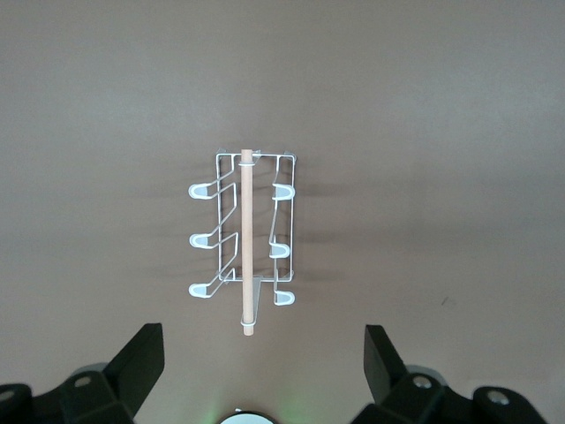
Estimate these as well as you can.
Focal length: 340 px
Q1. Can you tell me which is farther away, the surface at (376, 36) or the surface at (231, 333)?
Options: the surface at (376, 36) | the surface at (231, 333)
A1. the surface at (231, 333)

Q2. Please tell me the depth of the surface at (499, 368) as seen from the camera.
Options: 1033 millimeters | 684 millimeters
A2. 684 millimeters

Q3. How far is the surface at (202, 133) from me, looking through this camera?
Options: 360 millimeters | 927 millimeters | 224 millimeters | 578 millimeters
A3. 578 millimeters

Q4. How far is the surface at (107, 188) from where the picture was taken?
Options: 2862 millimeters | 6267 millimeters | 1307 millimeters | 597 millimeters
A4. 597 millimeters

